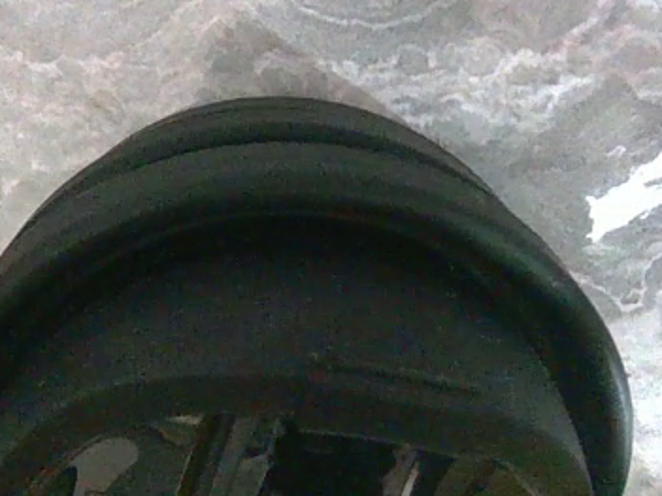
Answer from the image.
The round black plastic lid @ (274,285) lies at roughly 7.0 centimeters from the camera.
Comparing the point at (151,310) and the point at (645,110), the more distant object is the point at (645,110).
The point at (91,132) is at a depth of 11.6 centimeters.
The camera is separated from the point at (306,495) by 7.5 centimeters.
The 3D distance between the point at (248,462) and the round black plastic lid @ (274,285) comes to 1.8 centimeters.
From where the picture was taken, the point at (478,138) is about 11.4 centimeters away.
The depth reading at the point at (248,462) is 7.2 centimeters.
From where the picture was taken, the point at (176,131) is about 9.2 centimeters away.
